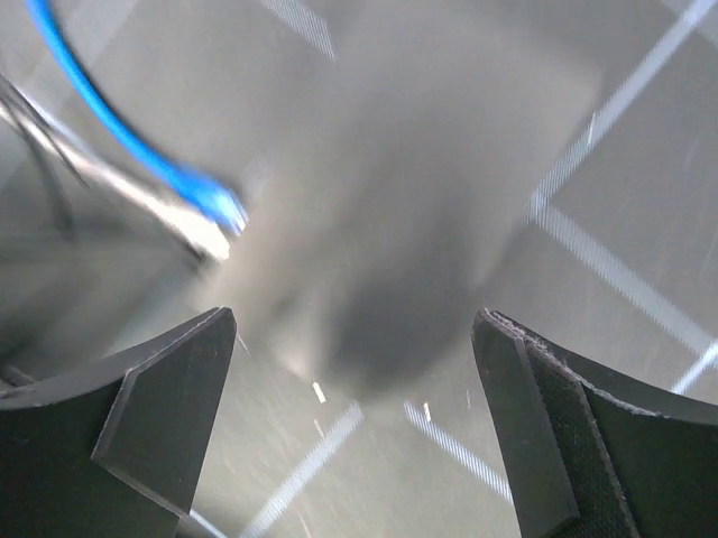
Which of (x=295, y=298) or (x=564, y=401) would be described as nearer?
(x=564, y=401)

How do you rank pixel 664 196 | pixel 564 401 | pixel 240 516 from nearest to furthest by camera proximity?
pixel 564 401, pixel 664 196, pixel 240 516

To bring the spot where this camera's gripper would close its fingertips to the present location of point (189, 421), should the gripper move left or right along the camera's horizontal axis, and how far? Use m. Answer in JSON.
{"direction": "left", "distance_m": 0.042}

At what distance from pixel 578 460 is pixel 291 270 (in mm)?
145

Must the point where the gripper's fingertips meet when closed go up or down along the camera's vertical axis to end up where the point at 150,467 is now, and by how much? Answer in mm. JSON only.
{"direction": "down", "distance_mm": 25}

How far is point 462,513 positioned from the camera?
8.13 inches

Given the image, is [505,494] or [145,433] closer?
[145,433]

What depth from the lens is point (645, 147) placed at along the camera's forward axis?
0.624 feet

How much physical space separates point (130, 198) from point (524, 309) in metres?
0.189

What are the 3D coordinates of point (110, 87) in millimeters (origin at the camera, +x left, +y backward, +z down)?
(116, -202, -84)

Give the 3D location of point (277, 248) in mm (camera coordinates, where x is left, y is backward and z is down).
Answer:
(38, -202, -9)

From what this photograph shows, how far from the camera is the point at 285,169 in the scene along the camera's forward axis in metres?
0.200

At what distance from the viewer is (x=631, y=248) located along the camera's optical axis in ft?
0.635

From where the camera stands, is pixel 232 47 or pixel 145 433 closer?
pixel 145 433

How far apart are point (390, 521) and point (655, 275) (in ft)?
0.548

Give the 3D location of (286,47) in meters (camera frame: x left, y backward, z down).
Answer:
(0.033, -0.196, -0.099)

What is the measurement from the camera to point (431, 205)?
0.195m

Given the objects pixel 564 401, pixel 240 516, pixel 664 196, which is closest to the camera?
pixel 564 401

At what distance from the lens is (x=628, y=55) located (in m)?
0.188

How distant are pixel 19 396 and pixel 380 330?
0.146 m

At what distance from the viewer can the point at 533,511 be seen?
0.102 m

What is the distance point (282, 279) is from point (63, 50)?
0.146 meters

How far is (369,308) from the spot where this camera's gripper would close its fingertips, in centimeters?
5.3

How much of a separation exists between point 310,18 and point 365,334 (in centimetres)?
14.4

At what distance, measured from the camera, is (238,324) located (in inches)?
8.10

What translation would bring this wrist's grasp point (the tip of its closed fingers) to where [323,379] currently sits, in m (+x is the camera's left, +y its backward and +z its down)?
(0.015, -0.056, 0.034)

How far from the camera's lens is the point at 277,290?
0.668 ft
